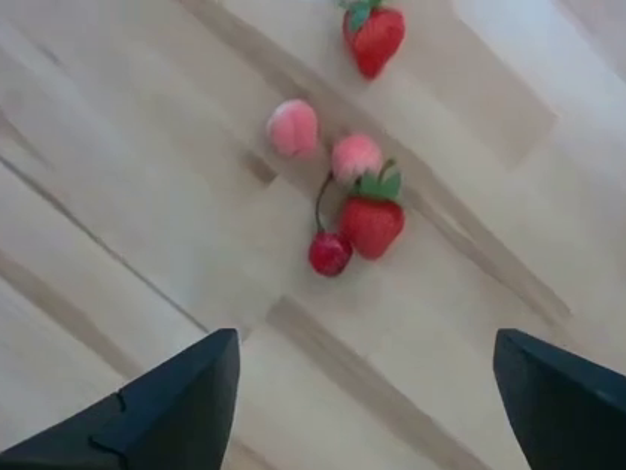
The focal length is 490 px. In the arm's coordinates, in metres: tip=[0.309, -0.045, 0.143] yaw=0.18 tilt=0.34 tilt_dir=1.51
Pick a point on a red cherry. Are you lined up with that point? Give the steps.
Red cherry: pixel (331, 251)
Spot straight below the gripper: (333, 294)
Gap right in the image ≈ -0.002 m
Gap up in the image ≈ 0.023 m
Image right, in the arm's axes = (cos(yaw), sin(yaw)) = (cos(0.18), sin(0.18)) = (0.984, 0.179)
Image up, in the arm's axes = (-sin(yaw), cos(yaw)) = (-0.179, 0.984)
Move = gap right × image right + gap up × image up = -0.002 × (0.984, 0.179) + 0.023 × (-0.179, 0.984) = (-0.006, 0.022) m
Goal = tip + move = (0.309, -0.045) + (-0.006, 0.022) = (0.303, -0.023) m
Length of the move = √((-0.006)² + 0.022²) = 0.023 m
Lined up (within 0.02 m)? 0.023 ≥ 0.02, so no
